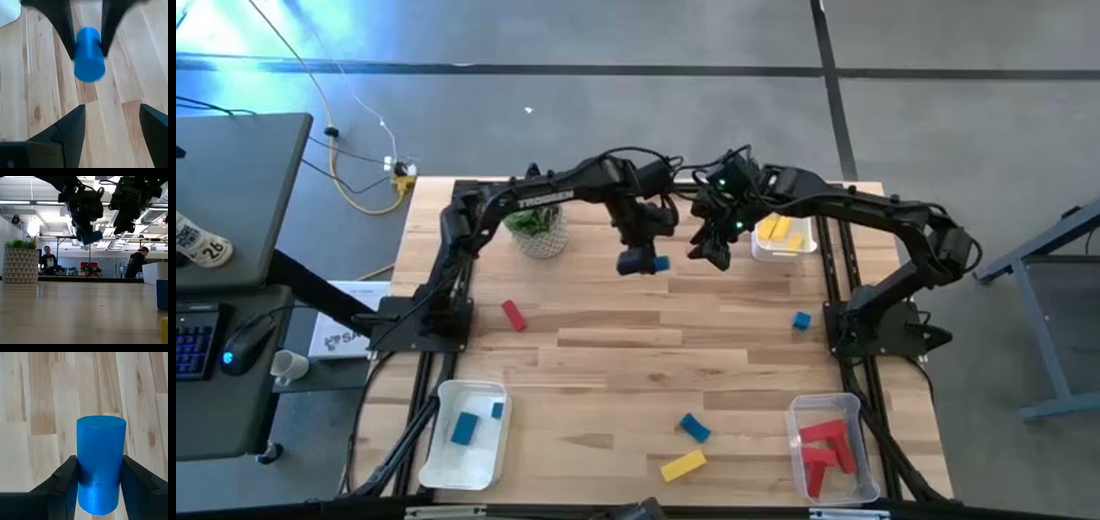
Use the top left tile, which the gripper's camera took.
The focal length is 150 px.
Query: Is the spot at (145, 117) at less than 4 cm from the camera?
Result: No
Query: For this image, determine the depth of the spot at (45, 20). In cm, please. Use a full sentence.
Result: Relative to the camera, the spot at (45, 20) sits at a depth of 43.4 cm.
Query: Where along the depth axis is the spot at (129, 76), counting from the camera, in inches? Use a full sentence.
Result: The depth of the spot at (129, 76) is 11.4 in.
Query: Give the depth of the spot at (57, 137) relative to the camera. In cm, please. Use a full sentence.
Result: The depth of the spot at (57, 137) is 6.3 cm.
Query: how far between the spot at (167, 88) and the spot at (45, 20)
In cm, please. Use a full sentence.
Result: As the crow flies, the spot at (167, 88) to the spot at (45, 20) is 36.2 cm.
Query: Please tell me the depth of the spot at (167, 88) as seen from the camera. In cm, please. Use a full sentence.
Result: The spot at (167, 88) lies at roughly 25.5 cm from the camera.
